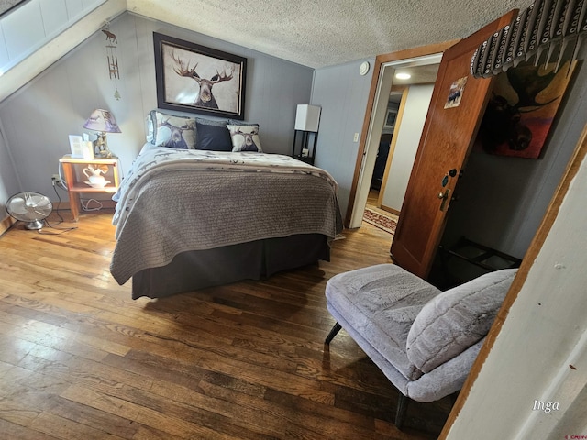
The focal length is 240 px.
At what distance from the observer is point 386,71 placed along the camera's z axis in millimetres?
2762

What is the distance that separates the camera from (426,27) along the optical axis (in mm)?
2004

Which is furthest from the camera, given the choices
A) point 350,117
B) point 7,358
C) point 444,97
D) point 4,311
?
point 350,117

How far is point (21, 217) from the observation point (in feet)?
7.32

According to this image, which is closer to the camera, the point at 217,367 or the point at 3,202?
the point at 217,367

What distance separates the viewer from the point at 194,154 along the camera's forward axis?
2.03 meters

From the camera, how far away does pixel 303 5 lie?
1.94 m

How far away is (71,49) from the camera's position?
242 cm

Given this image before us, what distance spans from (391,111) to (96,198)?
19.8ft

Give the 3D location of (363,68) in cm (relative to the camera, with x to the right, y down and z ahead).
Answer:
(83, -180, 290)

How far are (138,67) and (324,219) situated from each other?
270 centimetres

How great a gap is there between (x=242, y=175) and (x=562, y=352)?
1.66 m

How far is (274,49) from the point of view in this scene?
3.08 meters

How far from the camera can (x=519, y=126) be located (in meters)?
1.67

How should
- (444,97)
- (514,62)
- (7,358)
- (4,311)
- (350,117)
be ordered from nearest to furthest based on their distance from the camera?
(514,62)
(7,358)
(4,311)
(444,97)
(350,117)

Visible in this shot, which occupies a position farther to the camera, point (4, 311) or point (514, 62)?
point (4, 311)

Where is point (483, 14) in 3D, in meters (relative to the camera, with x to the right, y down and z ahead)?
(1.35, -1.46, 1.74)

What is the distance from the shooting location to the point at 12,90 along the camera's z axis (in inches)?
88.4

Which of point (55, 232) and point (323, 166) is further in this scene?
point (323, 166)

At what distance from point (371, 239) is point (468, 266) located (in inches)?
45.7

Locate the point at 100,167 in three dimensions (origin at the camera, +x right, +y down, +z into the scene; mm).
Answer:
(-2196, -600, 2783)

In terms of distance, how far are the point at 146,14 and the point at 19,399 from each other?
3.29 metres

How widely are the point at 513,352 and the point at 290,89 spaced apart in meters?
3.93
